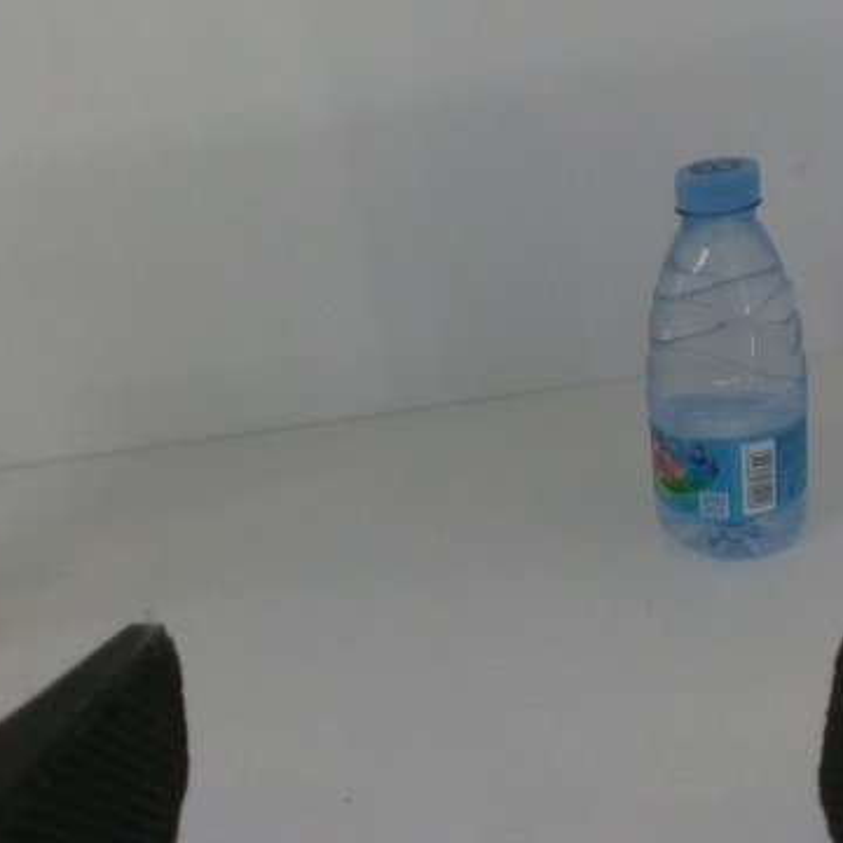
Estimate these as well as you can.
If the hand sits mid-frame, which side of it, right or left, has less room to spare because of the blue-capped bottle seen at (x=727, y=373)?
right
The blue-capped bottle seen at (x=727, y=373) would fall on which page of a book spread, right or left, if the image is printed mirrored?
left
